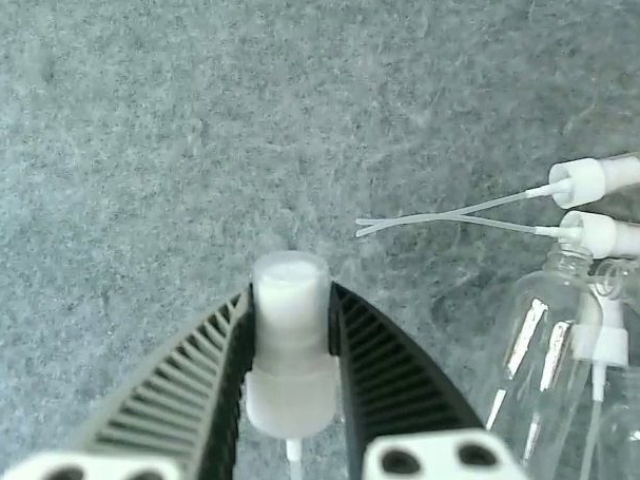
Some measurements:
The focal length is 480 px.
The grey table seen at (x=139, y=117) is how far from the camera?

0.233 m

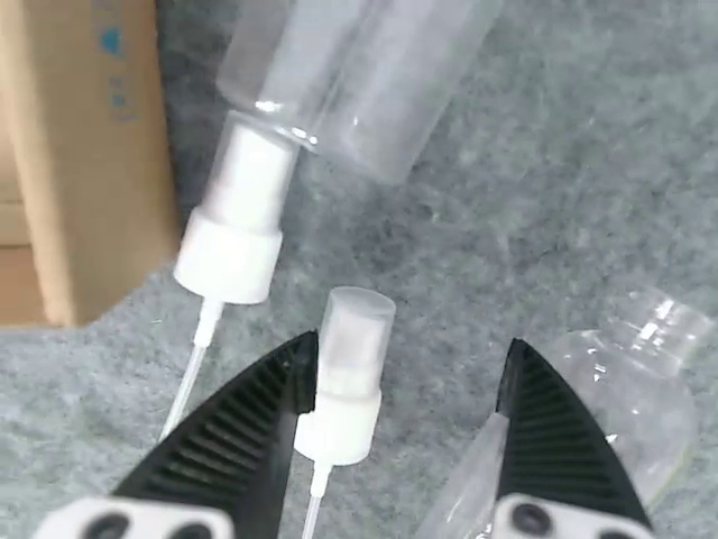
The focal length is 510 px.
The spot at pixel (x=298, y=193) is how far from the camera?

0.131 m

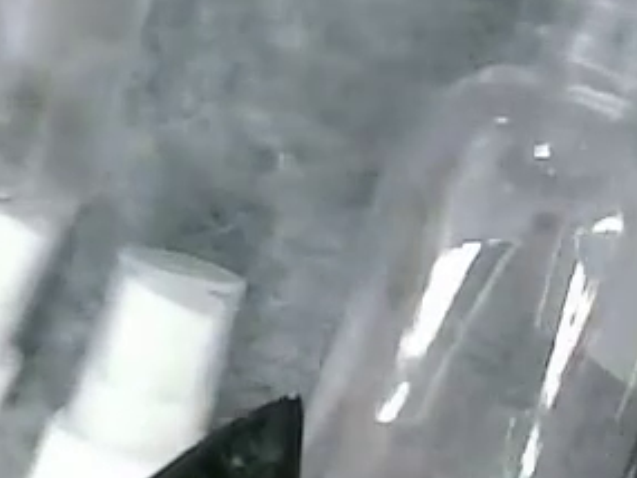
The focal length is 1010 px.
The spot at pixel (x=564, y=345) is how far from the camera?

0.132 m

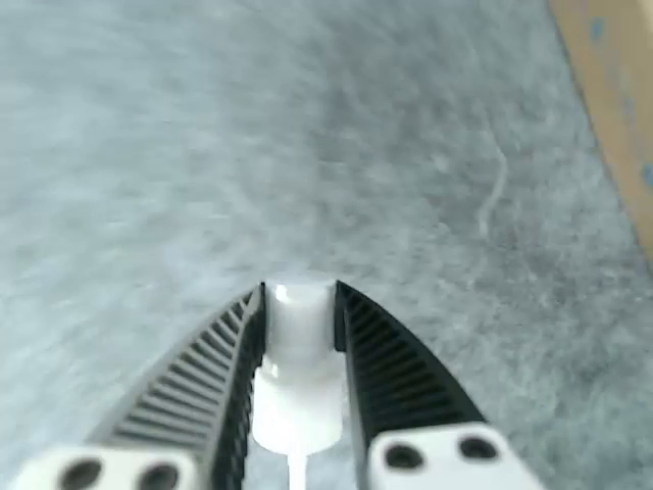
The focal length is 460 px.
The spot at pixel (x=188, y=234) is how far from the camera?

0.227 m

